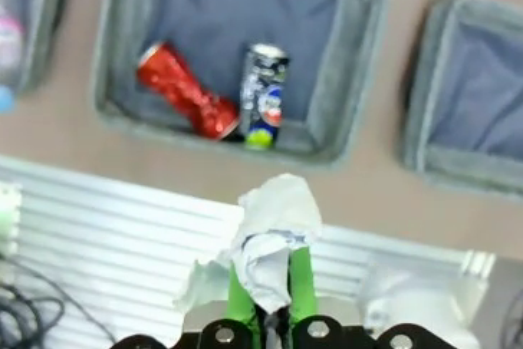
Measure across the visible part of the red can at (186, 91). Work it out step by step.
True span: about 12.7 cm
Endpoints: (144, 53), (230, 131)
Apparent span = sqrt((230 - 144)^2 + (131 - 53)^2) = 116 px
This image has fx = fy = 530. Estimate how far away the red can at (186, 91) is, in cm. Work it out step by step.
Depth = focal length * true span / apparent span = 530 * 12.7 / 116 = 58.0 cm
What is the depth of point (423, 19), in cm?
61.3
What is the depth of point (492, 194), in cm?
58.9
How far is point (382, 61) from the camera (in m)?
0.624
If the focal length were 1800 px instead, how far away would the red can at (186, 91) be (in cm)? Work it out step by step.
Depth = focal length * true span / apparent span = 1800 * 12.7 / 116 = 197.1 cm
